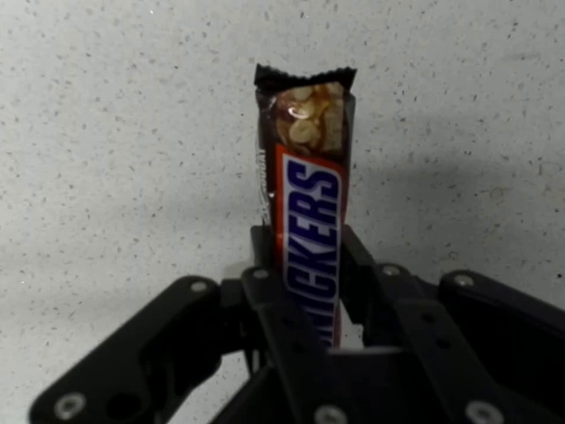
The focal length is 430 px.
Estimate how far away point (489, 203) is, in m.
0.243
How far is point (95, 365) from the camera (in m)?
0.090
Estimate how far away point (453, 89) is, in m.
0.224
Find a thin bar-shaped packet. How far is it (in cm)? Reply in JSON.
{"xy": [306, 105], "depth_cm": 13.1}
